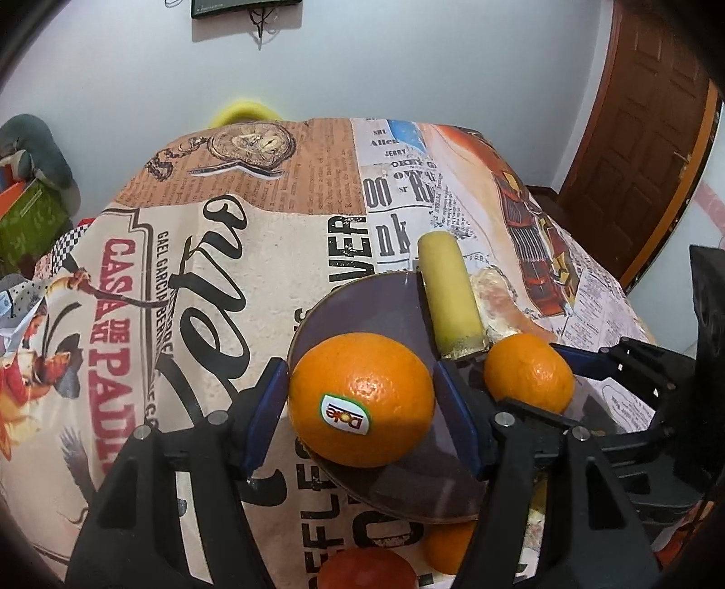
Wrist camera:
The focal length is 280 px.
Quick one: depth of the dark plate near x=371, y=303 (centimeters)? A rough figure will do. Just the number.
21
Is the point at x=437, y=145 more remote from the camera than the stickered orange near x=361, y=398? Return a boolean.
true
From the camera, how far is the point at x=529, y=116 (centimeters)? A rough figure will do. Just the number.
121
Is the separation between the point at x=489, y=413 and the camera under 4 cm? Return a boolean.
false
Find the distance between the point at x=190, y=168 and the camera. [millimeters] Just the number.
271
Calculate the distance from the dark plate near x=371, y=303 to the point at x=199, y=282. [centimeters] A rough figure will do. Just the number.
13
